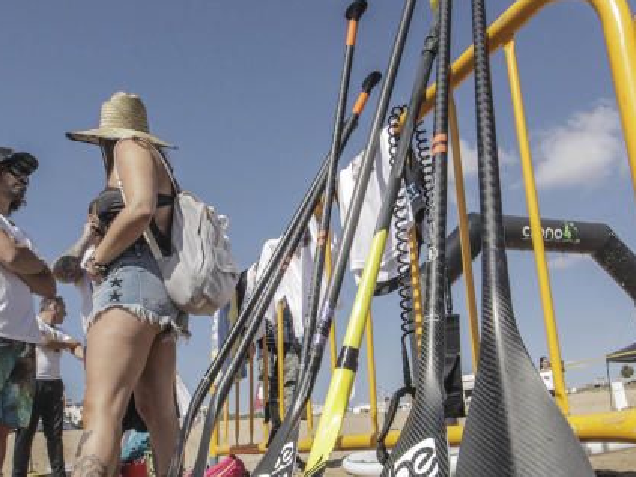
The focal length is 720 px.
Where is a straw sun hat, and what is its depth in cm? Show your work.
Pixel: (121, 122)
Opposite edges: (68, 133), (146, 119)
Span in the image = √((146 − 68)² + (133 − 119)²) = 79 px
Actual span ≈ 26.9 cm
Distance from the camera = focal length × actual span / span in the image = 720 × 26.9 / 79 = 245.2 cm
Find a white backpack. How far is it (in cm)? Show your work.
Pixel: (196, 255)
Opposite edges: (158, 149), (208, 315)
Span in the image = √((208 − 158)² + (315 − 149)²) = 173 px
Actual span ≈ 55.3 cm
Distance from the camera = focal length × actual span / span in the image = 720 × 55.3 / 173 = 230.2 cm
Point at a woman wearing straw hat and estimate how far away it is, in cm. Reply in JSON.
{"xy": [119, 328], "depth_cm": 215.6}
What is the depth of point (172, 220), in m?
2.33
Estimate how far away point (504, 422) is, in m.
1.31
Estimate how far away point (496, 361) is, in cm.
137.7
